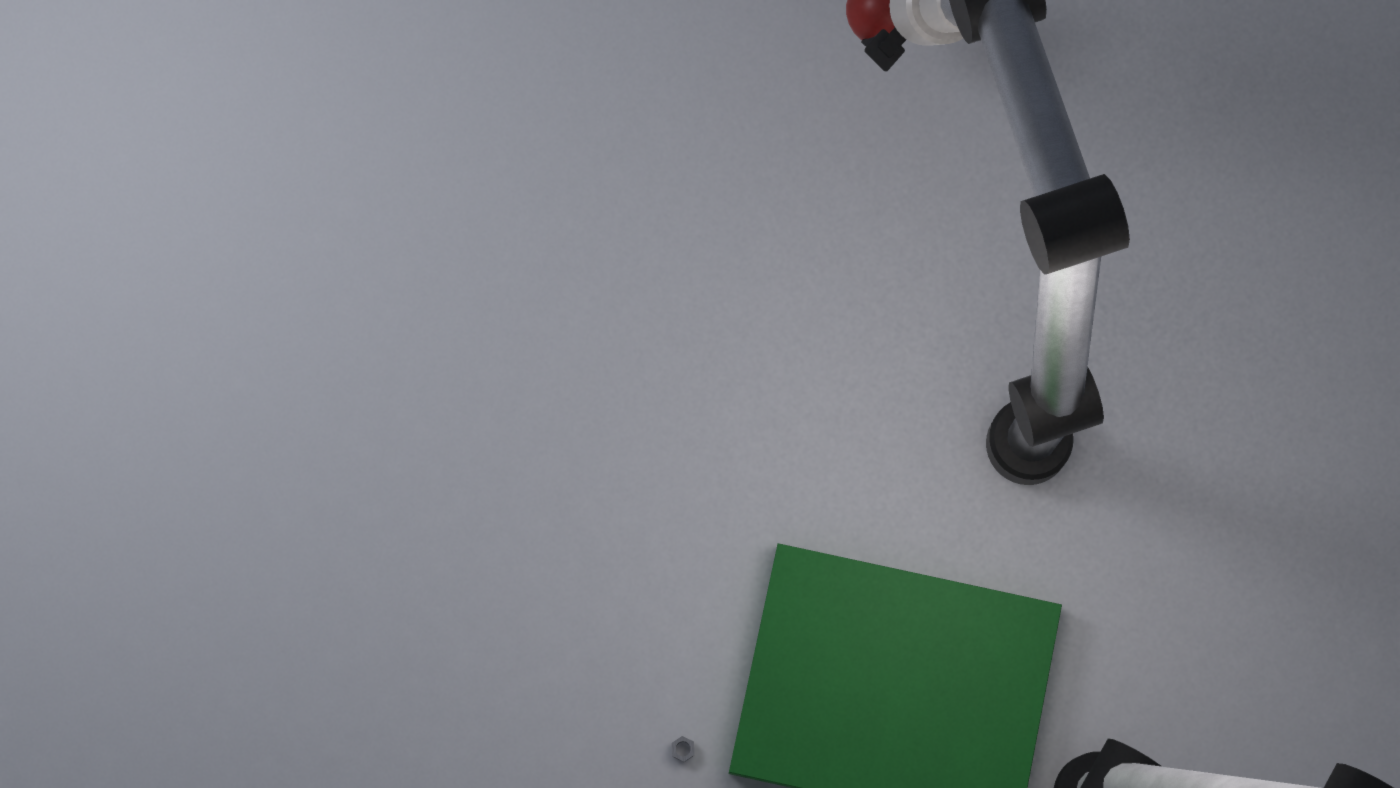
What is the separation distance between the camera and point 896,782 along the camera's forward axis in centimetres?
213.8

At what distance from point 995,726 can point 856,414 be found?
0.986 feet

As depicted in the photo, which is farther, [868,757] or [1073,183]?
[868,757]

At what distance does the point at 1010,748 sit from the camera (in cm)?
214.4

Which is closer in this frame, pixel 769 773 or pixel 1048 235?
pixel 1048 235

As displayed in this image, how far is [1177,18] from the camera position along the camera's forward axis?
2.304m

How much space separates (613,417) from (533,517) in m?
0.114

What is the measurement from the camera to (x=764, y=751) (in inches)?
84.37

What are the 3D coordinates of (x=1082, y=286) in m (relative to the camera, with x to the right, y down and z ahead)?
(0.278, -0.078, 1.822)

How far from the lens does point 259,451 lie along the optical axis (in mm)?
2221

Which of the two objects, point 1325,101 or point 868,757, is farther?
point 1325,101

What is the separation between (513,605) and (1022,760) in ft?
1.507

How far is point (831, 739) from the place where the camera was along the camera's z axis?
84.45 inches

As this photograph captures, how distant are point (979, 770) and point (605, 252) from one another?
565mm

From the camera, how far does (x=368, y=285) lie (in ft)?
7.390

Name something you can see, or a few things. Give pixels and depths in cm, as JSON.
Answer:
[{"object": "nut", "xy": [683, 757], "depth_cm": 215.6}]

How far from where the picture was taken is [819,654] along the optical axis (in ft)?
7.087

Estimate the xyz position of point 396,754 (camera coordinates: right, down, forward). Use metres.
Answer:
(-0.262, 0.311, 2.167)
